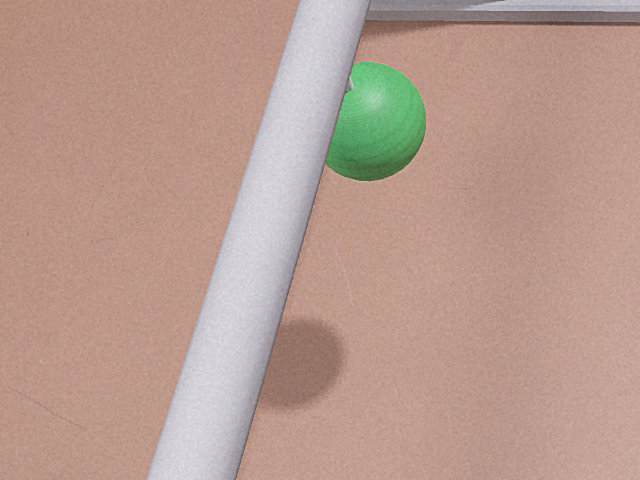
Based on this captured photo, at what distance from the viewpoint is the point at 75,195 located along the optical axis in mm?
570

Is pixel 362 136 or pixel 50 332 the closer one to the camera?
pixel 362 136

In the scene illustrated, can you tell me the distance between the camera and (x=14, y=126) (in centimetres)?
60.8

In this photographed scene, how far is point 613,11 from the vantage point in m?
0.520

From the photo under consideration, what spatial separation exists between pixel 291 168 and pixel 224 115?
0.292 meters

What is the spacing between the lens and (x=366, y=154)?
341 mm

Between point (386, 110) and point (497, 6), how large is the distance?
0.227 meters

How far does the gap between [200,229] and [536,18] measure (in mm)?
201

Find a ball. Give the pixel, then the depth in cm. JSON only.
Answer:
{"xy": [377, 124], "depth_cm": 33.7}

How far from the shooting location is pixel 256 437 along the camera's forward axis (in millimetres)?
470

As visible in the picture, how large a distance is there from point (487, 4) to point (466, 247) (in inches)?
5.33

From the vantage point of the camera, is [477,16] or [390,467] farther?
[477,16]

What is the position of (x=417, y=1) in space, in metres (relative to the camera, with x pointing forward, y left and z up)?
(0.555, -0.051, 0.125)

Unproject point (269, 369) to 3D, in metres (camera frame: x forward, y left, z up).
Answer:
(0.485, 0.023, -0.059)

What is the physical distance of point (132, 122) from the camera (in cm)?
58.5

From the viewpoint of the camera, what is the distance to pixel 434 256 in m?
0.491

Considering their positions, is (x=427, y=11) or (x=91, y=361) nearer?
(x=91, y=361)

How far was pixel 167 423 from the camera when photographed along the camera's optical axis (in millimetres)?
257
